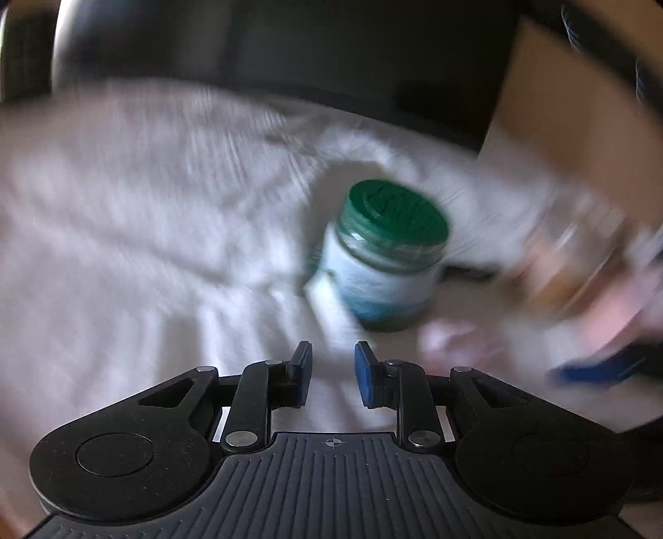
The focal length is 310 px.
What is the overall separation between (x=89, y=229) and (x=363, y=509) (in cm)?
27.9

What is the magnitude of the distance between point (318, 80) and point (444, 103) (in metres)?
0.136

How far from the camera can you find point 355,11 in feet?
0.768

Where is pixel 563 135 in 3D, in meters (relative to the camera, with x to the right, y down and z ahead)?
(0.357, -0.217, 0.353)

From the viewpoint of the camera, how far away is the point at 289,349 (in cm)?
17.2

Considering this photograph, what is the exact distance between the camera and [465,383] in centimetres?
8.2

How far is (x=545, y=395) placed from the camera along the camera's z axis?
0.179 meters

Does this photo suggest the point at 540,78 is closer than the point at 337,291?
No

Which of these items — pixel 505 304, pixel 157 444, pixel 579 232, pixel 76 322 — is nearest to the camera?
pixel 157 444

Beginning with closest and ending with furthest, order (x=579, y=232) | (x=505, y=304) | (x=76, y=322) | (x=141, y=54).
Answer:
(x=76, y=322)
(x=579, y=232)
(x=505, y=304)
(x=141, y=54)

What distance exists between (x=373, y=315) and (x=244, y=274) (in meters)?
0.089

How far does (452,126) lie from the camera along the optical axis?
284mm

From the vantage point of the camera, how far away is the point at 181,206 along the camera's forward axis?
21.7cm

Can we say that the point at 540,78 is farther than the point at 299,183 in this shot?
Yes

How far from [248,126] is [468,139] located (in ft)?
0.811

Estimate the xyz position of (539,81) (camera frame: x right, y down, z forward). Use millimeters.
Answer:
(299, -282, 315)

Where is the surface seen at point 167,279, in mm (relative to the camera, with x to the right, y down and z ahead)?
(-115, 3, 193)

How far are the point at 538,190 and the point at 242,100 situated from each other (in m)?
0.407

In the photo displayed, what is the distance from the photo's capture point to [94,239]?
200 mm

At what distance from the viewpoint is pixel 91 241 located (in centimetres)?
19.8

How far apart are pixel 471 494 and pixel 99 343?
0.205 m

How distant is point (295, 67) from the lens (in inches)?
11.17

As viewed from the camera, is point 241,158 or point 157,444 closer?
point 157,444
